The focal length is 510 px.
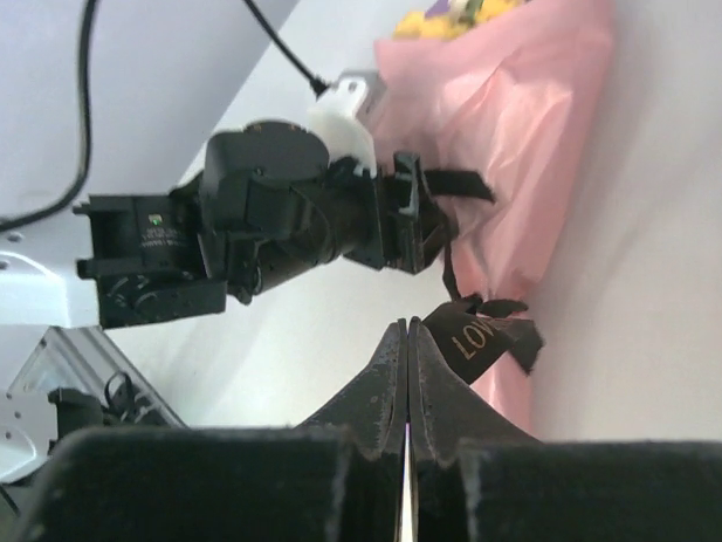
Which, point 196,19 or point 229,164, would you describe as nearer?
point 229,164

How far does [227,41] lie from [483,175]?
0.529 m

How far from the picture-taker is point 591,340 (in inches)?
15.45

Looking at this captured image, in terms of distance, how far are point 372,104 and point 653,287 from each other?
0.861 ft

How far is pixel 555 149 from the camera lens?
374mm

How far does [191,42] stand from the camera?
2.435 feet

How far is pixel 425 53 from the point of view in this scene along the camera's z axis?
1.479 ft

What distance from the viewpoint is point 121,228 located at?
0.322 metres

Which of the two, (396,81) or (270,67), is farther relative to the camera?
(270,67)

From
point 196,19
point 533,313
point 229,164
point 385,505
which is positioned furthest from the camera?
point 196,19

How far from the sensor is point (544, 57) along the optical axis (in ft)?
1.315

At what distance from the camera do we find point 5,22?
60.4 cm

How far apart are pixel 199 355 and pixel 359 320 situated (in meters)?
0.219

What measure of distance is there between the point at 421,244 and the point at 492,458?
38.5 cm

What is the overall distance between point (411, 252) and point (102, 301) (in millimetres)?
220

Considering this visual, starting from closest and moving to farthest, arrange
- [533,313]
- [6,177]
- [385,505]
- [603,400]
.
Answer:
[385,505]
[603,400]
[533,313]
[6,177]

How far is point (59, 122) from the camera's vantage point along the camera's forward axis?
26.74 inches

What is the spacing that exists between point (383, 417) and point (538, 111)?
1.210 feet

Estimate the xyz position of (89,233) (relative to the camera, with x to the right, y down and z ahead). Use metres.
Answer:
(-0.160, -0.022, 0.316)

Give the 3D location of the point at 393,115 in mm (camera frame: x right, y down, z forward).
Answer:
(31, -142, 462)

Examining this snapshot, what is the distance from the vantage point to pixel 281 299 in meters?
0.580

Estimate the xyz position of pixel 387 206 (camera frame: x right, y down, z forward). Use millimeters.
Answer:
(23, -51, 405)

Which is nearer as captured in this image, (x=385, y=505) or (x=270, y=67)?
(x=385, y=505)
